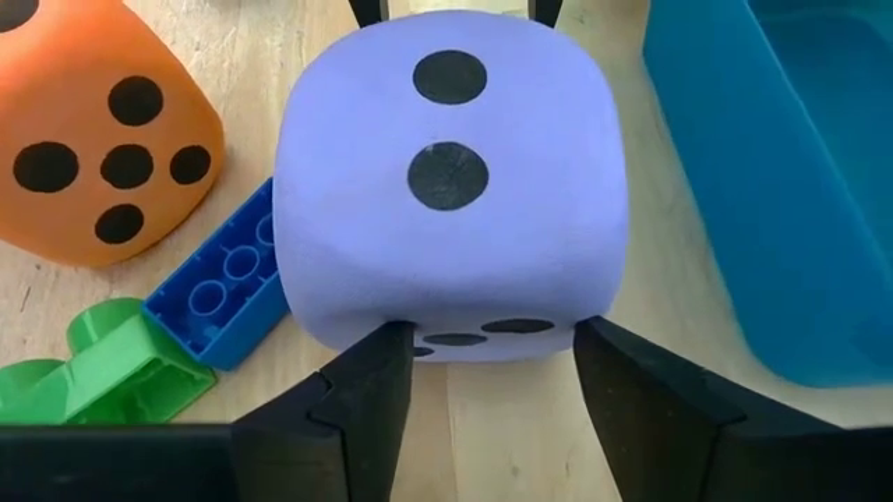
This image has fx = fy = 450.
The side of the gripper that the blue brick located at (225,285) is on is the left.
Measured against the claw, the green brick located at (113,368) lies left.
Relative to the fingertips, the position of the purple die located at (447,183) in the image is higher.
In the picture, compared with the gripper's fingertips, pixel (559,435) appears lower.
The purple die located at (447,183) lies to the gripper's left.
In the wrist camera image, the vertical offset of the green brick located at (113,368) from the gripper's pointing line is 24 millimeters down.
